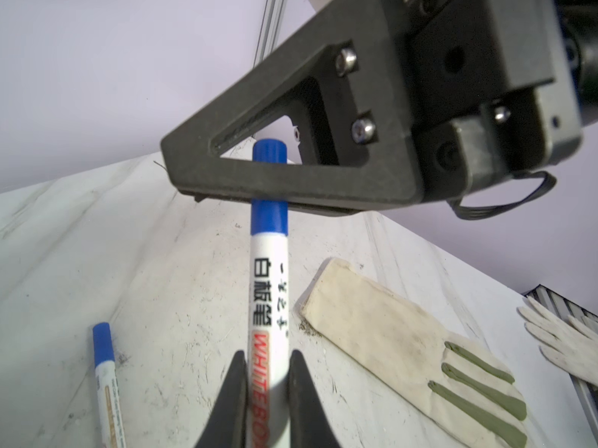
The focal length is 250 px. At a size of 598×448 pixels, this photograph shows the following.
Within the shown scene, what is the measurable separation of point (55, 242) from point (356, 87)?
33.8 centimetres

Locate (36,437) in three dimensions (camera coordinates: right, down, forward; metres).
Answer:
(-0.178, 0.136, 0.153)

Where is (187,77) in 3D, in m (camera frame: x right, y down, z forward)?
(-0.209, -0.255, 0.451)

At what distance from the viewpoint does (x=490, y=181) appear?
0.250 feet

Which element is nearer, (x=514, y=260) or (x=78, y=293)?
(x=78, y=293)

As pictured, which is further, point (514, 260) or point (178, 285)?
point (514, 260)

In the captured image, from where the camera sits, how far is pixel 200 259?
1.017 ft

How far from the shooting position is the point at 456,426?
0.273m

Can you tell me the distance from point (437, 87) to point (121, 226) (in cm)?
34.6

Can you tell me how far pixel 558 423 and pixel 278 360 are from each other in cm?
43.3

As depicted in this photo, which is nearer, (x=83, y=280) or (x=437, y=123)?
(x=437, y=123)

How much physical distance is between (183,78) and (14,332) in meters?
0.424

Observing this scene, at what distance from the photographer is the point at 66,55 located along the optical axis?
281 mm

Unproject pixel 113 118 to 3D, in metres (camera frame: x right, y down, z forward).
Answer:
(-0.290, -0.155, 0.365)

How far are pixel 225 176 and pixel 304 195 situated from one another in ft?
0.084

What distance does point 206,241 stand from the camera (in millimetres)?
334

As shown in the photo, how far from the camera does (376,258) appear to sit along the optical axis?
17.58 inches

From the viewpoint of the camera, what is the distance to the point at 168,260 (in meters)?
0.290

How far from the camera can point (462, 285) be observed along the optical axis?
0.475 meters

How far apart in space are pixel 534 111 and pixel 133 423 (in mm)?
269

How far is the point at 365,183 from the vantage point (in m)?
0.083

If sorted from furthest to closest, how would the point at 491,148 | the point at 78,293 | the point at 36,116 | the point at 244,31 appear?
the point at 244,31
the point at 36,116
the point at 78,293
the point at 491,148

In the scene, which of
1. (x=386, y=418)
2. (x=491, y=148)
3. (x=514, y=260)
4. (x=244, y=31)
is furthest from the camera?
(x=514, y=260)
